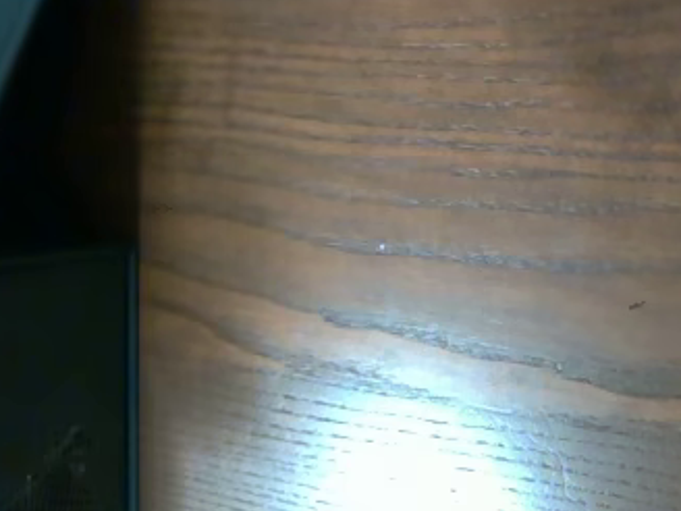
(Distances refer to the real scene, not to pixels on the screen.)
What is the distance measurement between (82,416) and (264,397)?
0.212 ft

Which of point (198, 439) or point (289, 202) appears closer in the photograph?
point (289, 202)

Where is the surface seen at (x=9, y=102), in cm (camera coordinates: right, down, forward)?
(-10.2, -4.8, 22.1)

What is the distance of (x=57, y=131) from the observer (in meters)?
0.276

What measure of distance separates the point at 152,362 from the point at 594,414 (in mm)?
166

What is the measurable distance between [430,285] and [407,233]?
0.019 meters

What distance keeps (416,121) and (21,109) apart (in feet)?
0.541

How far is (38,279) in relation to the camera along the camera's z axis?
231mm

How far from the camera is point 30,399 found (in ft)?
0.756

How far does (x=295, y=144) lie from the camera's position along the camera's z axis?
23.5cm

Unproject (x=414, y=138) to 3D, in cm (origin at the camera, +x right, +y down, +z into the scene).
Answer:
(2.4, -3.8, 21.8)

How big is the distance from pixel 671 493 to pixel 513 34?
14.9 cm

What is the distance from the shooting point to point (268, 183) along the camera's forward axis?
0.241 metres

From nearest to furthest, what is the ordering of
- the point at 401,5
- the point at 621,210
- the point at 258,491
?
1. the point at 621,210
2. the point at 401,5
3. the point at 258,491

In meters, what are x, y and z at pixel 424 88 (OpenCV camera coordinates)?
(0.027, -0.054, 0.215)

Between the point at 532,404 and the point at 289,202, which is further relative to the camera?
the point at 289,202

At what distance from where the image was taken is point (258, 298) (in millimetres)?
248

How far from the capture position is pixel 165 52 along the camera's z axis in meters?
0.252

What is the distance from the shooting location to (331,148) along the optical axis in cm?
23.0

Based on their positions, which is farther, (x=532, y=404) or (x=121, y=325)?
(x=121, y=325)

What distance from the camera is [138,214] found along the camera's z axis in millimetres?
265

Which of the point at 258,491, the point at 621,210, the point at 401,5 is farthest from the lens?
the point at 258,491

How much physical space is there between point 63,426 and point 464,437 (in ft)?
0.455
